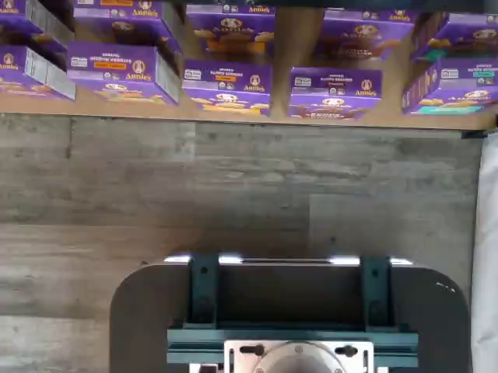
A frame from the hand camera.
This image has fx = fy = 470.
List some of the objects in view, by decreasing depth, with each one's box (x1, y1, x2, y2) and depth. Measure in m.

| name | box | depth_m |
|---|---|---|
| purple snack box | [186, 5, 275, 54] | 0.793 |
| purple snack box | [314, 9, 417, 59] | 0.777 |
| purple snack box | [412, 12, 498, 61] | 0.775 |
| purple snack box | [0, 0, 75, 61] | 0.758 |
| purple snack box | [74, 0, 184, 53] | 0.755 |
| purple snack box | [0, 45, 75, 100] | 0.739 |
| purple snack box | [67, 42, 181, 104] | 0.732 |
| purple snack box | [182, 60, 272, 116] | 0.728 |
| purple snack box | [289, 67, 382, 119] | 0.728 |
| purple snack box | [402, 58, 498, 115] | 0.722 |

